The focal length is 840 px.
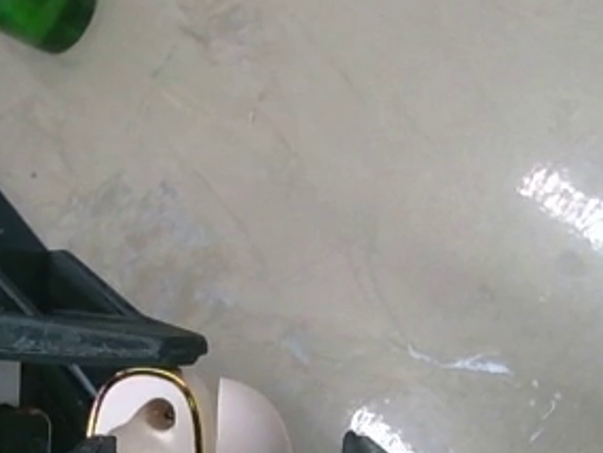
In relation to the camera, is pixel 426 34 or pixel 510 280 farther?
pixel 426 34

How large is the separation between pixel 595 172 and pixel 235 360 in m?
0.185

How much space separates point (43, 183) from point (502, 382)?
13.47 inches

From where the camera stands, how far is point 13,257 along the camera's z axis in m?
0.213

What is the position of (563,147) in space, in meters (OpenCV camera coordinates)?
(0.107, -0.031, 0.360)

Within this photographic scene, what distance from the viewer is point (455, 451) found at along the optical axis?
33.7cm

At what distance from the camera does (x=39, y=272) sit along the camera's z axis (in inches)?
8.48

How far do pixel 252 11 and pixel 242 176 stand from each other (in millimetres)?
101

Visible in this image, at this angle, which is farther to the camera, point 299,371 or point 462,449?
point 299,371

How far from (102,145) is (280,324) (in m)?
0.194

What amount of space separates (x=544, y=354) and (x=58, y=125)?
14.35 inches

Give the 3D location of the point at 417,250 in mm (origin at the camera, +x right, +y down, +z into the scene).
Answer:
(51, 12, 380)

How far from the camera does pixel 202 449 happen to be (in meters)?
0.153

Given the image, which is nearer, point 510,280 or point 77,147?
point 510,280

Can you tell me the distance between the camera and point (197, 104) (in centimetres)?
49.1

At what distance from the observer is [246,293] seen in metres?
0.425

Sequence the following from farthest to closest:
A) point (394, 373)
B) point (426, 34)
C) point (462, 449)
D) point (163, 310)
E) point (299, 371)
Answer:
point (163, 310), point (426, 34), point (299, 371), point (394, 373), point (462, 449)

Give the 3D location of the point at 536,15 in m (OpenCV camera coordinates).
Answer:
(0.102, -0.090, 0.389)

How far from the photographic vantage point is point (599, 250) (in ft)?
1.101

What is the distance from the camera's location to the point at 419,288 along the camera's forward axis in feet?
1.221

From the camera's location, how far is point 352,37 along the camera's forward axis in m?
0.443

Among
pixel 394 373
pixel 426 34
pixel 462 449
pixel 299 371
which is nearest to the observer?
pixel 462 449

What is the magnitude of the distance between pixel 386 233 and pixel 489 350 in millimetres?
76
